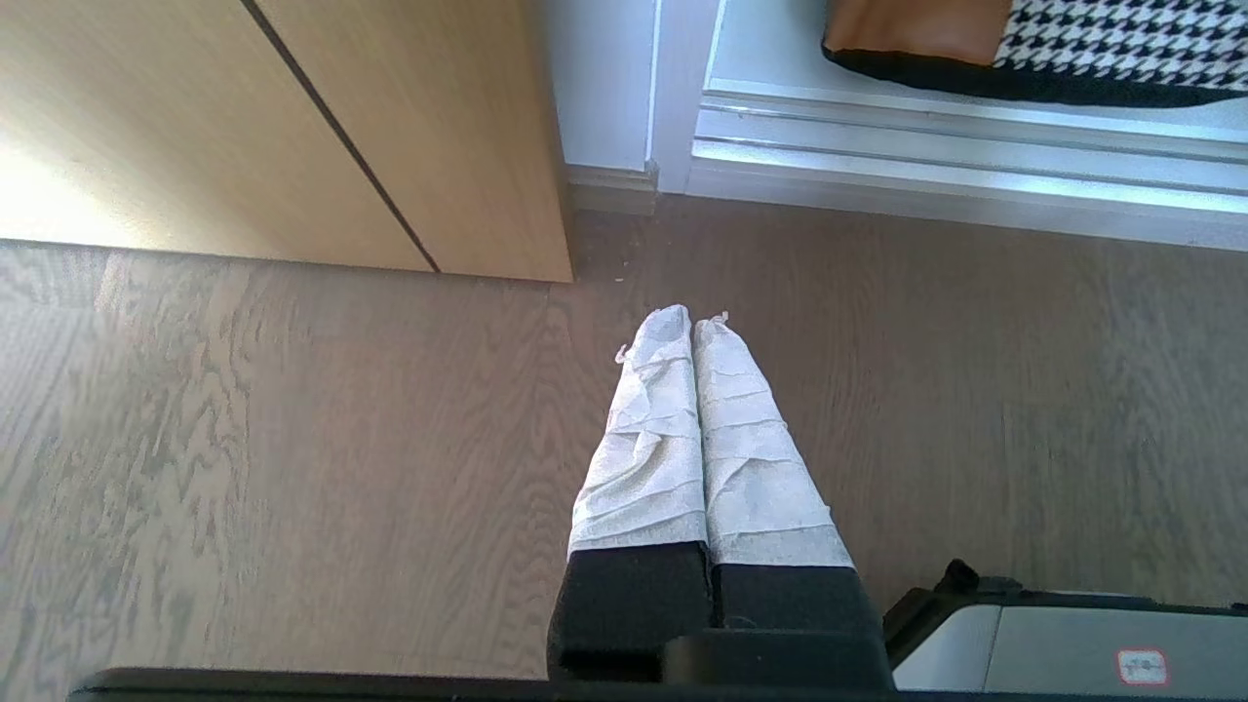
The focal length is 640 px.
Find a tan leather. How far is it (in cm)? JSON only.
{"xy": [929, 27], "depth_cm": 66.1}
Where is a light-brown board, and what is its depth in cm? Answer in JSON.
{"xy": [426, 69], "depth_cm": 40.4}
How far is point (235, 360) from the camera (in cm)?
72.6
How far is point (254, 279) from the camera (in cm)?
74.9
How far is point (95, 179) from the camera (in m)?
0.580
